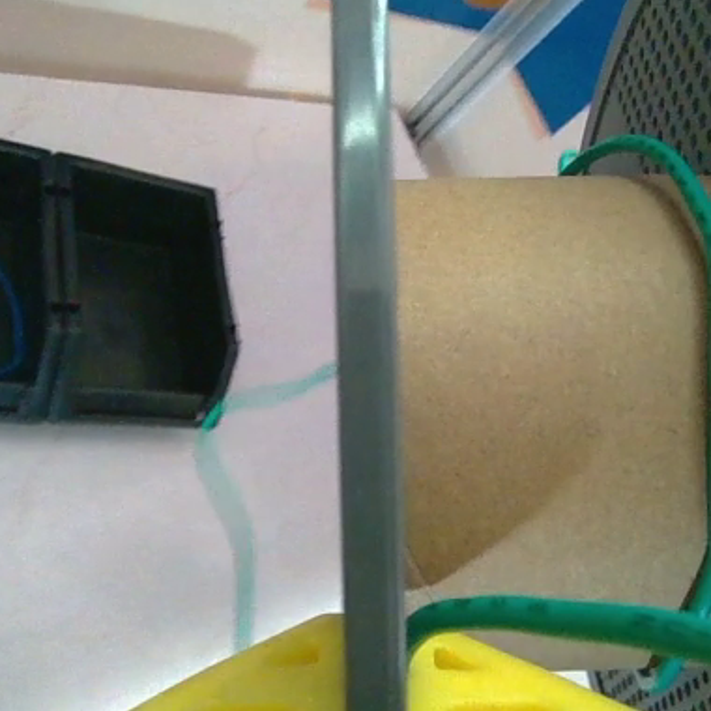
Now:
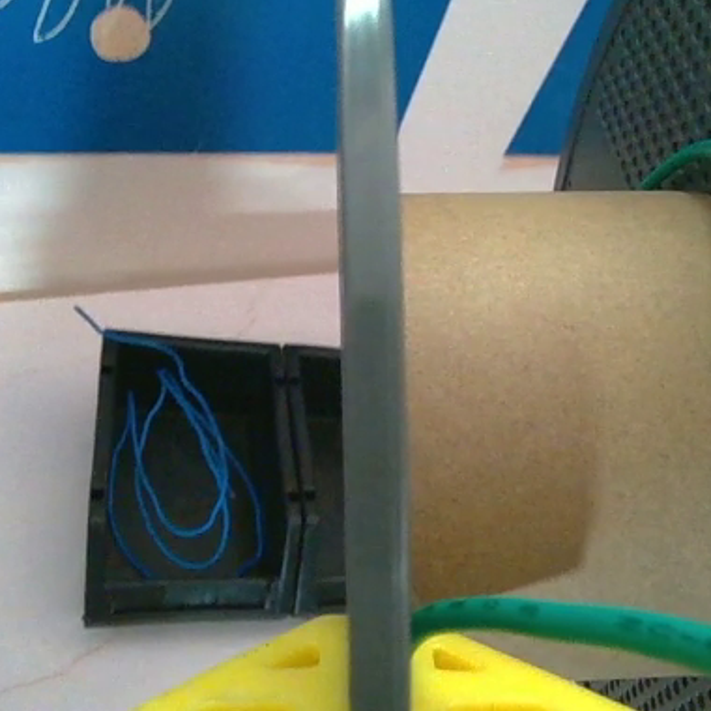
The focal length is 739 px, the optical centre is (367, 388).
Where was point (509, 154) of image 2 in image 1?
out of view
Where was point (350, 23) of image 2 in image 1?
moved
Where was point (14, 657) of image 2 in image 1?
out of view
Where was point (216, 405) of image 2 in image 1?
out of view
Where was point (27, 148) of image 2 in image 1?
out of view
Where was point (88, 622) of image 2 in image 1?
out of view
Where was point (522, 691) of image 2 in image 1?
on the gripper
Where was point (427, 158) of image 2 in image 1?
out of view
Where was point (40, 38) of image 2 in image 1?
out of view
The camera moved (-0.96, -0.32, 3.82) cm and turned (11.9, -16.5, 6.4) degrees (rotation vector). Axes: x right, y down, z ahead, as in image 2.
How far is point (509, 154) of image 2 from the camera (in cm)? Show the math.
In image 1: out of view, so can't triangulate
Depth: about 68.3 cm
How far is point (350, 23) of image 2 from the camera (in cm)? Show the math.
In image 1: it moved, so can't triangulate
Depth: about 5.4 cm
